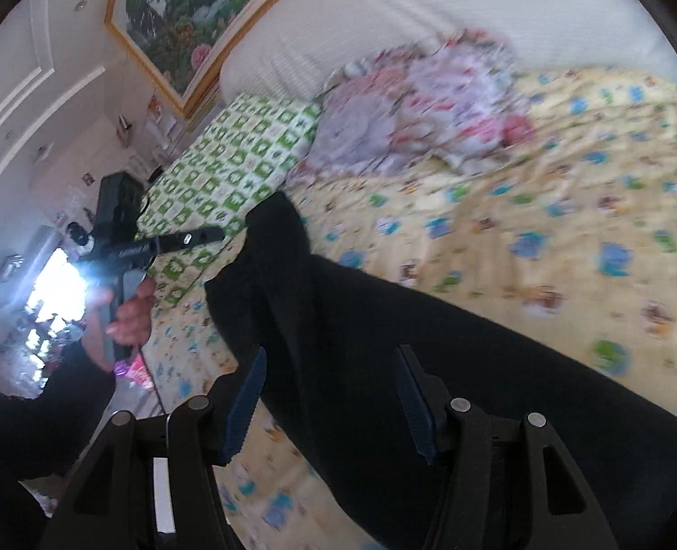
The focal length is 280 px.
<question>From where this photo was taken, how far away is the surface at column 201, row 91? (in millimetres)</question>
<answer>1040 mm</answer>
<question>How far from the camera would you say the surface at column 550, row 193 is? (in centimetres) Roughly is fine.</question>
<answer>20 cm</answer>
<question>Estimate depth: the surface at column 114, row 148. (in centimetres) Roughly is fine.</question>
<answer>199 cm</answer>
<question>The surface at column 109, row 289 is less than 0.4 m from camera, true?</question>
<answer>yes</answer>
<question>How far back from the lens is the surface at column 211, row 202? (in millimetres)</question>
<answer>533 mm</answer>
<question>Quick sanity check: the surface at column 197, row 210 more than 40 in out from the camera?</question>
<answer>no</answer>
